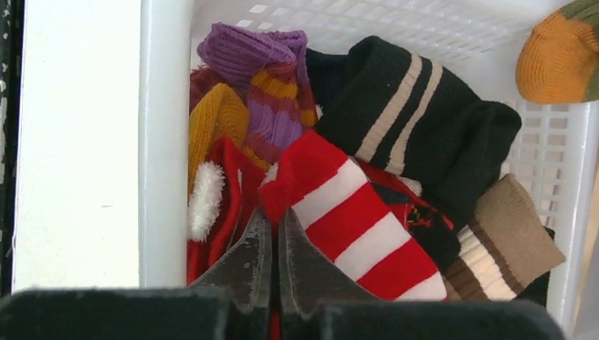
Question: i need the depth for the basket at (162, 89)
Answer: Its depth is about 10.8 cm.

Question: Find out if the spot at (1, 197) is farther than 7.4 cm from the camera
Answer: yes

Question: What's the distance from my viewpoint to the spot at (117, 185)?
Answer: 19.7 cm.

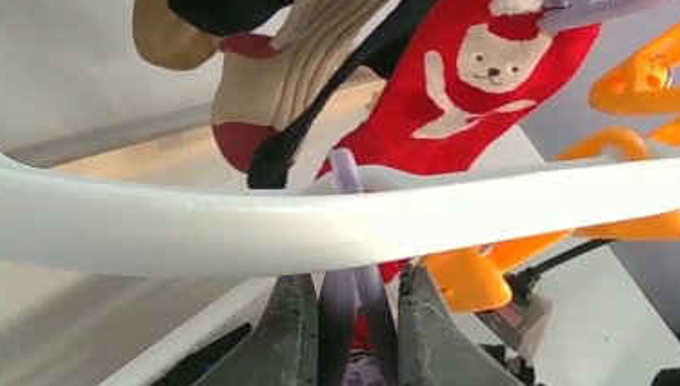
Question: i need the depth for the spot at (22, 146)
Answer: Its depth is about 62.1 cm.

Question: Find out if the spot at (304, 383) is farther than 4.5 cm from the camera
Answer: yes

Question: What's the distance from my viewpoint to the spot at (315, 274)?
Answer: 13.1 cm.

